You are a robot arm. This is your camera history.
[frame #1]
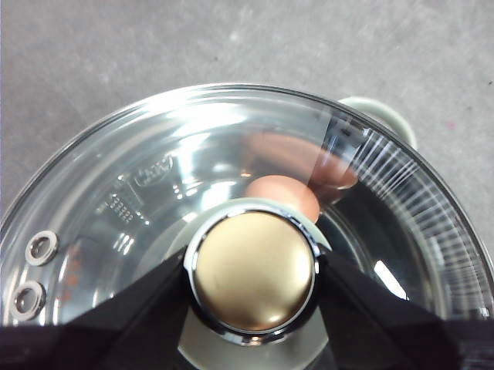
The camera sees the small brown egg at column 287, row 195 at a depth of 22 centimetres.
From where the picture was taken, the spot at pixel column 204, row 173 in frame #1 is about 23 centimetres away.
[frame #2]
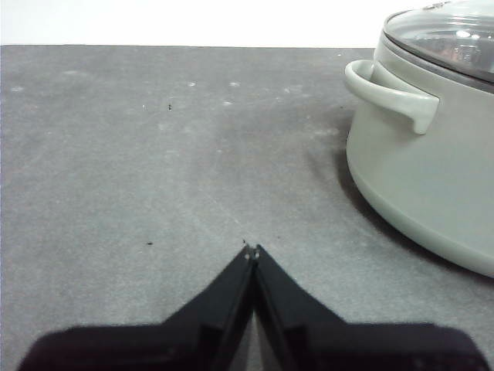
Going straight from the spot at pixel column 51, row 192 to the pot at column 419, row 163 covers 30 centimetres.
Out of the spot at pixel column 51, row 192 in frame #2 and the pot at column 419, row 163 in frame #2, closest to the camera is the pot at column 419, row 163 in frame #2.
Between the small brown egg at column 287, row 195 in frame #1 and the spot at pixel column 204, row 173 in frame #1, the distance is 6 centimetres.
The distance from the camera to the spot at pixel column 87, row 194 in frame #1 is 20 centimetres.
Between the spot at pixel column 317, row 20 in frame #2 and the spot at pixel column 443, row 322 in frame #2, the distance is 63 centimetres.
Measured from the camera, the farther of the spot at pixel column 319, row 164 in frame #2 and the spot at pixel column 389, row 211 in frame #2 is the spot at pixel column 319, row 164 in frame #2.
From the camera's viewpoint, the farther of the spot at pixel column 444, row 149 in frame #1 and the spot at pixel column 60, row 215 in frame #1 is the spot at pixel column 444, row 149 in frame #1.
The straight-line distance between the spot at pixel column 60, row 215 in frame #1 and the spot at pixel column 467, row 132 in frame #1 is 41 centimetres.
